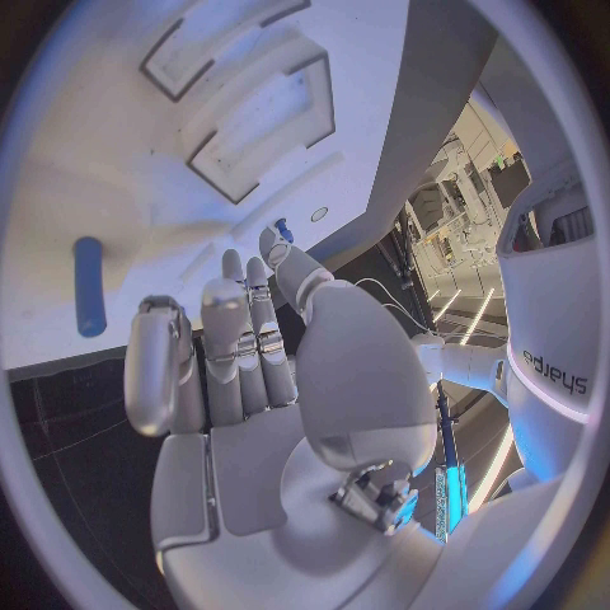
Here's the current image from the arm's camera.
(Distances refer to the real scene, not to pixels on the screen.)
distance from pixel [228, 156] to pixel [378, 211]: 325 millimetres
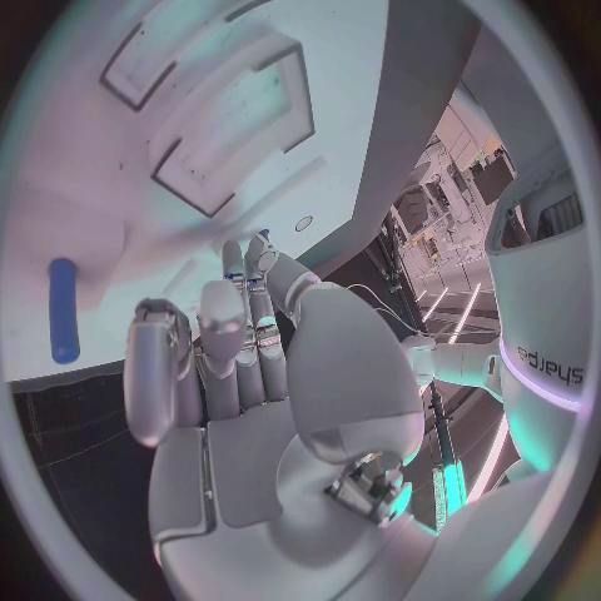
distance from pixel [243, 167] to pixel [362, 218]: 300 millimetres
